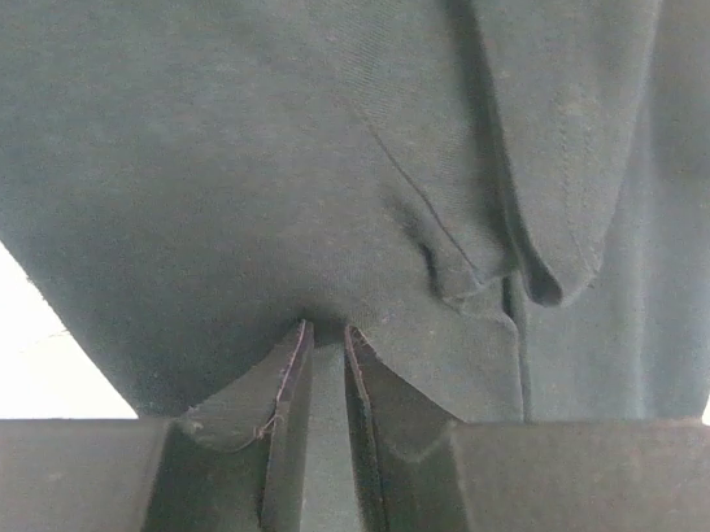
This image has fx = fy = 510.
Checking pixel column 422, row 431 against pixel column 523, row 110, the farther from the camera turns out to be pixel column 523, row 110.
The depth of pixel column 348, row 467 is 0.172 m.
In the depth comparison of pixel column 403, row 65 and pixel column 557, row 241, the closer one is pixel column 403, row 65.
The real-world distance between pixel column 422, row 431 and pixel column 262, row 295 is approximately 0.070 m.
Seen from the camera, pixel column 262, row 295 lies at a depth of 0.133 m.
